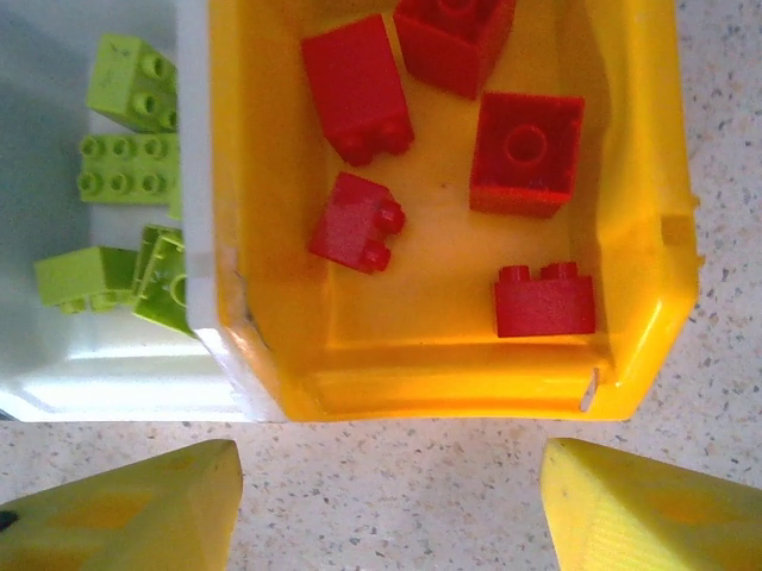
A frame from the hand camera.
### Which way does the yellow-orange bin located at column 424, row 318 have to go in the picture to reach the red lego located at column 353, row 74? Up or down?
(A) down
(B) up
(B) up

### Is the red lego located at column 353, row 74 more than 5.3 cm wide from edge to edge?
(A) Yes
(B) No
(B) No

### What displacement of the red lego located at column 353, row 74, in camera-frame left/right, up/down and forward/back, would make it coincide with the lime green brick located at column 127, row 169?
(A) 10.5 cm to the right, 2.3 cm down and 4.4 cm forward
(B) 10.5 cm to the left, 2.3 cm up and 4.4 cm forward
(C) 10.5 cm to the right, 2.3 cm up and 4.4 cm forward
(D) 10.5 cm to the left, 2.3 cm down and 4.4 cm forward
(D) 10.5 cm to the left, 2.3 cm down and 4.4 cm forward

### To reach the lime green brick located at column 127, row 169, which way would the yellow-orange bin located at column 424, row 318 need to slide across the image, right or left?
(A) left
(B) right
(A) left

